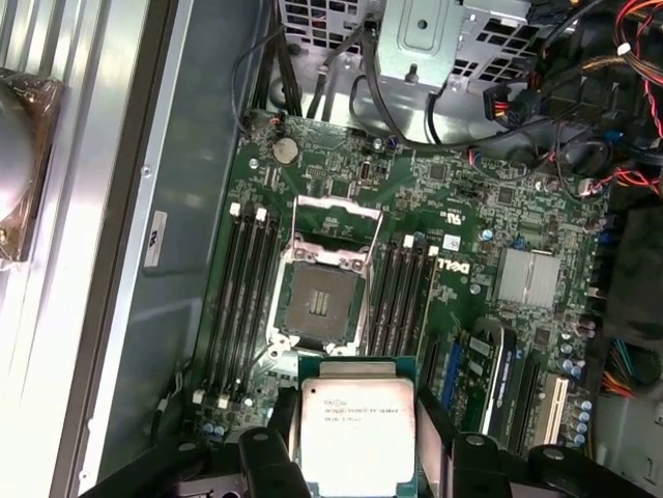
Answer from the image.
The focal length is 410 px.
> Judging from the image, how far is the cpu @ (355, 414) from point (453, 312)? In millimetres, please. Number only.
205
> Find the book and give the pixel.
Not in this picture.
> Okay, point (548, 299) versus point (477, 34): which one's closer to the camera?
point (477, 34)
